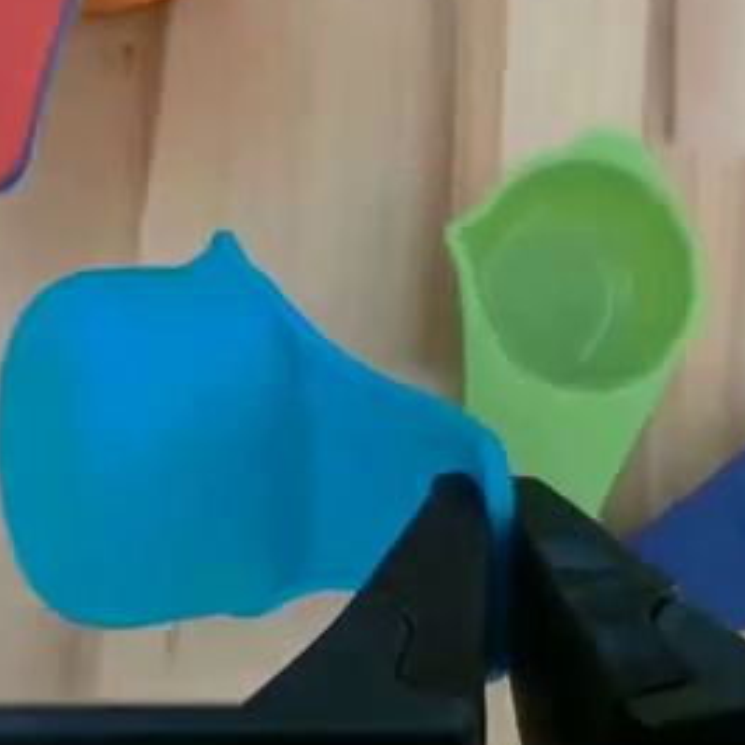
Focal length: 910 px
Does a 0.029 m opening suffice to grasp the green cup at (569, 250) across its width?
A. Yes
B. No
B
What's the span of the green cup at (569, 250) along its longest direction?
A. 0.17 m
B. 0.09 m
B
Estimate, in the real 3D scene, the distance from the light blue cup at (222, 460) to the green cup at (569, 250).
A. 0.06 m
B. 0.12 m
B
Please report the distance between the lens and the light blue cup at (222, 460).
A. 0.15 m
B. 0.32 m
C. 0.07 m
A
